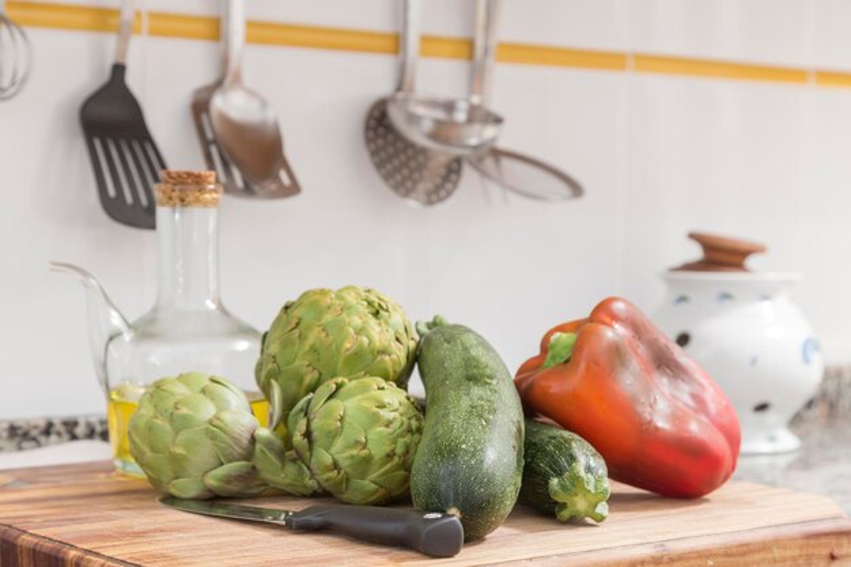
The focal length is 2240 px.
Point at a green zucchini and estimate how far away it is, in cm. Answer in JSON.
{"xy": [468, 431], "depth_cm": 127.1}
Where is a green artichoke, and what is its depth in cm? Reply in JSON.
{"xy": [348, 442], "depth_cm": 132.5}
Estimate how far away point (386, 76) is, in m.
1.91
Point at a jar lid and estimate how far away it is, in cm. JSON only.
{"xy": [721, 253], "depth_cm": 194.2}
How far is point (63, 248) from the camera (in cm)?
173.9
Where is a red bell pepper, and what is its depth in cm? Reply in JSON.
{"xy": [635, 401], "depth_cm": 138.6}
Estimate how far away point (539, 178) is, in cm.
197.7
